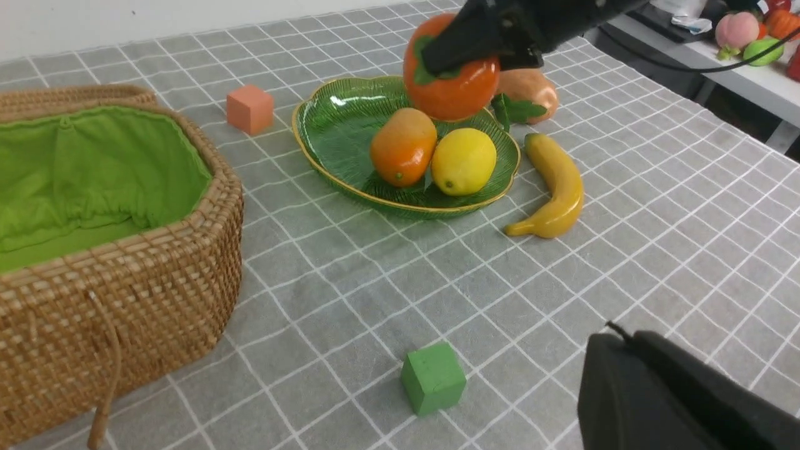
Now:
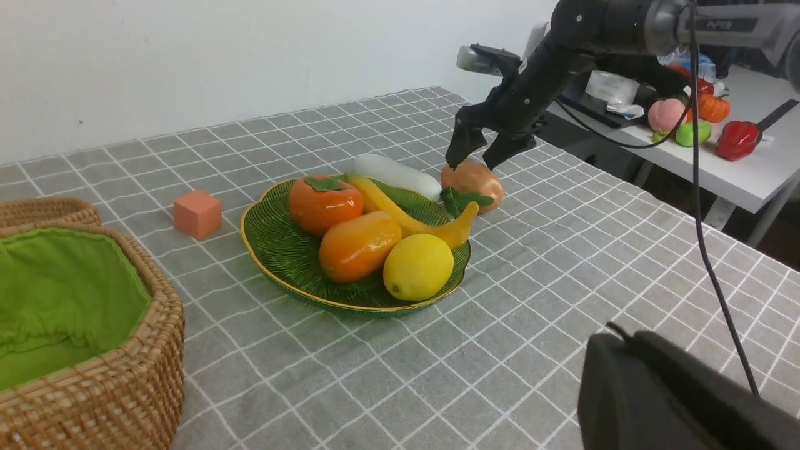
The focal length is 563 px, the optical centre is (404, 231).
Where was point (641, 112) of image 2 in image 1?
[708, 27]
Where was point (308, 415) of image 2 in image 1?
[357, 303]
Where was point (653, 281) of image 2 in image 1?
[707, 200]
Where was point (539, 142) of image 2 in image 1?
[597, 53]
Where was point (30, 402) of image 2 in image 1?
[103, 264]
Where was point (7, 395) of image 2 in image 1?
[83, 254]
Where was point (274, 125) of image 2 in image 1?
[322, 25]
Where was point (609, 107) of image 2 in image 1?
[674, 20]
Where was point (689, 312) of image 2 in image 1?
[741, 233]
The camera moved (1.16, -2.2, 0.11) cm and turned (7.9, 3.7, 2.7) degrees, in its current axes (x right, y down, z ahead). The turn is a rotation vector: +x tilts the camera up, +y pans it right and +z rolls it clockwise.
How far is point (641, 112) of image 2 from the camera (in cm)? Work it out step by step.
Match in image 1: (708, 27)
Lens distortion: small
With the camera's turn undone = (708, 27) rotated by (-7.9, -3.7, -2.7) degrees = (644, 104)
Shift in y = 104 - 112 = -8 px, too small to triangulate
Estimated depth ≈ 140.0 cm
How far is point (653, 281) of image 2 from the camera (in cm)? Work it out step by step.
Match in image 1: (707, 200)
Lens distortion: small
With the camera's turn undone = (707, 200) rotated by (-7.9, -3.7, -2.7) degrees = (662, 265)
Shift in y = 265 - 281 = -16 px
Pixels from centre = 265 - 231 = 34 px
Depth = (focal length · move down - pixels from centre · move ahead) / shift = (563 · (-2.2) - 34 · 0.11) / (-16) = (-1238.6 - 3.74) / (-16) = -1242.34 / (-16) = 77.6 cm
